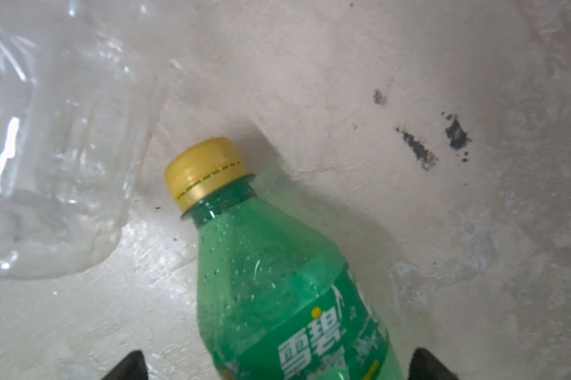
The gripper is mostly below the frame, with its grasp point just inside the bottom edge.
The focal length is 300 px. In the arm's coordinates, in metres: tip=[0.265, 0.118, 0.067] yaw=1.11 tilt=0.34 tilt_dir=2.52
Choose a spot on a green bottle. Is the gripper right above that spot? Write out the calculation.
Green bottle: at (295, 338)
Where the gripper would land: (273, 377)
Offset right in the image ≈ 0.006 m
Offset up in the image ≈ 0.012 m
Image right, in the arm's axes = (cos(yaw), sin(yaw)) = (cos(1.11), sin(1.11)) = (0.445, 0.896)
Image up, in the arm's axes = (-sin(yaw), cos(yaw)) = (-0.896, 0.445)
Move = offset right · image right + offset up · image up = 0.006 · (0.445, 0.896) + 0.012 · (-0.896, 0.445) = (-0.008, 0.011) m
Goal = tip + move = (0.265, 0.118) + (-0.008, 0.011) = (0.257, 0.129) m
Distance to move = √((-0.008)² + 0.011²) = 0.014 m
Lined up (within 0.02 m)? 0.014 < 0.02, so yes
